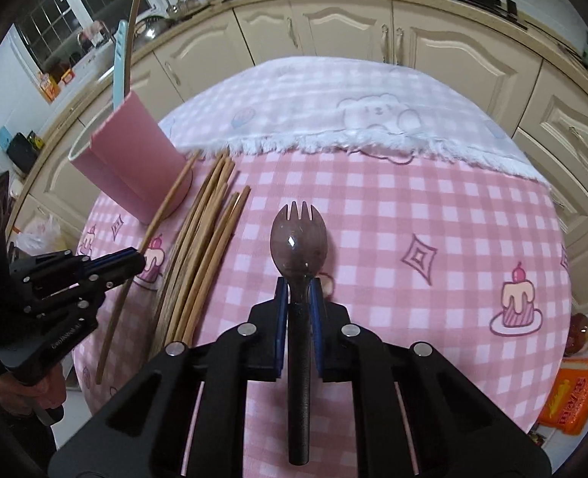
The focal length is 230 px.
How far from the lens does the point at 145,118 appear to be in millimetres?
142

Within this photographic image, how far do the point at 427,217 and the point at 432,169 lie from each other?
4.6cm

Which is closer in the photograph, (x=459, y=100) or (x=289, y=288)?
(x=289, y=288)

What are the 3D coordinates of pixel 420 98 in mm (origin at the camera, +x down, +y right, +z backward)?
(-144, 132, -186)

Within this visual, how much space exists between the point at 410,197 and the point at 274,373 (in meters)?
0.14

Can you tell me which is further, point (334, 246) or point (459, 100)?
point (459, 100)

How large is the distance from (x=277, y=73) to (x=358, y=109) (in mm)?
149

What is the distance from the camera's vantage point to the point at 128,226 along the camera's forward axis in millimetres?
212

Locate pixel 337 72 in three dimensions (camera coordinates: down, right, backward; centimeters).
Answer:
(-20.3, 5.3, -23.2)

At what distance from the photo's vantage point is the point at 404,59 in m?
0.46

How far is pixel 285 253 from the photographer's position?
125 millimetres

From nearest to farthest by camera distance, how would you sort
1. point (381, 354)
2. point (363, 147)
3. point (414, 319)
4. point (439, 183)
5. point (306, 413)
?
point (381, 354)
point (306, 413)
point (414, 319)
point (439, 183)
point (363, 147)

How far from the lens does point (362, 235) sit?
0.15 m

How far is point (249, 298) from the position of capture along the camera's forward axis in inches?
5.94

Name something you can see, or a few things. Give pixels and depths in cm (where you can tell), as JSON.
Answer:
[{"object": "spork", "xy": [297, 240], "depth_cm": 12.4}, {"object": "cup", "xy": [134, 164], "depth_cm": 14.5}, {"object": "orange packet", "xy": [571, 403]}, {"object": "white fluffy cloth", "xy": [335, 103], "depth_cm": 20.6}]

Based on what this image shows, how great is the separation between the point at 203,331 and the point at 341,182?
14.8 cm

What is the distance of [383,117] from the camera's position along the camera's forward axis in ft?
0.60

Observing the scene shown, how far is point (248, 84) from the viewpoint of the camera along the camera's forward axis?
26.7 cm
